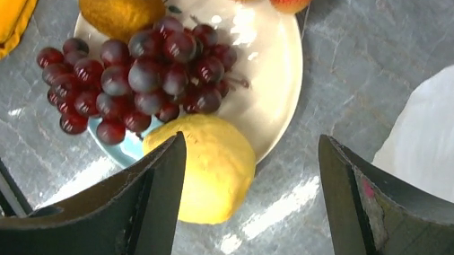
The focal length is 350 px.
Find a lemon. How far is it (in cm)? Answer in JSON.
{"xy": [221, 159], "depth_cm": 22.9}
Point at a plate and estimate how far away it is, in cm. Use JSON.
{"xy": [265, 35], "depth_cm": 27.3}
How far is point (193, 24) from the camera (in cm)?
28.8
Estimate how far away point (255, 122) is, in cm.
27.9
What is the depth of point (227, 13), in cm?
28.0
